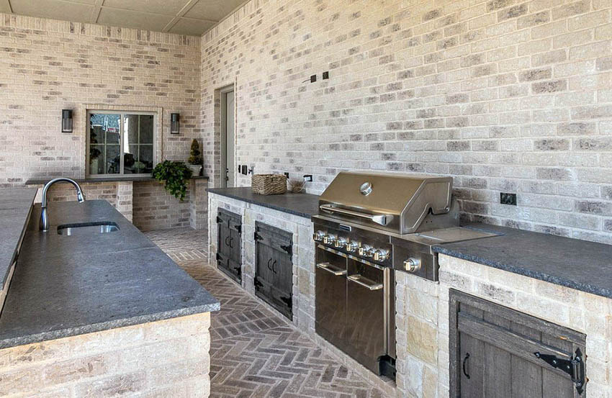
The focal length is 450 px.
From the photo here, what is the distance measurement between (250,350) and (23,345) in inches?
87.6

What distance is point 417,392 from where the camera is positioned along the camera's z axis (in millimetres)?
2469

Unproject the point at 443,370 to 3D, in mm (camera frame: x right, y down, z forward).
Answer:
(695, 868, 2293)

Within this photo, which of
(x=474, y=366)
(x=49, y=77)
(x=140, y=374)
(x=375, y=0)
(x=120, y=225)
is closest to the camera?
(x=140, y=374)

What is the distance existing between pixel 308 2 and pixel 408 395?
13.2 feet

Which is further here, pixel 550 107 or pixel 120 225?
pixel 120 225

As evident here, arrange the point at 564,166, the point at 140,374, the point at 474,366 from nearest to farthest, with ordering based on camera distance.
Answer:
the point at 140,374, the point at 474,366, the point at 564,166

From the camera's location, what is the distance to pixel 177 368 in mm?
1508

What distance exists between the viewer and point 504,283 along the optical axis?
1973 mm

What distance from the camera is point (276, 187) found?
4.89 meters

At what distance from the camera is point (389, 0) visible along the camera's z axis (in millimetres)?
3668

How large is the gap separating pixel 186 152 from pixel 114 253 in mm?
6516

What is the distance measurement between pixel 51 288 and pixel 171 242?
5733 millimetres

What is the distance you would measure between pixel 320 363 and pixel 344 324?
379 mm

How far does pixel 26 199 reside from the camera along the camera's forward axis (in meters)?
3.38

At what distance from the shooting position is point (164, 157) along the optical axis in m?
8.28

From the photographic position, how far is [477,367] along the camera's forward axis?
82.9 inches

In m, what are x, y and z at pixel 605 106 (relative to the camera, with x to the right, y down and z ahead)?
(1.53, -0.47, 2.31)

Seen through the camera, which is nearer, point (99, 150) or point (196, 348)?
point (196, 348)

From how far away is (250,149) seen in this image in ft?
21.0

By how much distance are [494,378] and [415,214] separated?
3.20ft

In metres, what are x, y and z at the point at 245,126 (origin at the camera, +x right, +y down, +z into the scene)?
(-0.88, -1.05, 6.53)

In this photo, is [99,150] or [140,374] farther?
[99,150]
